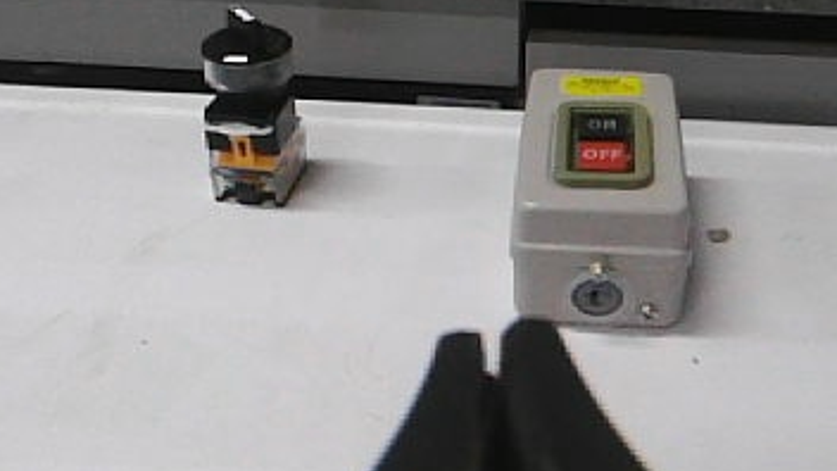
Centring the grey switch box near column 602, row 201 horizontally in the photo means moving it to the left.
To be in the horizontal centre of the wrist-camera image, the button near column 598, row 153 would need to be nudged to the left.
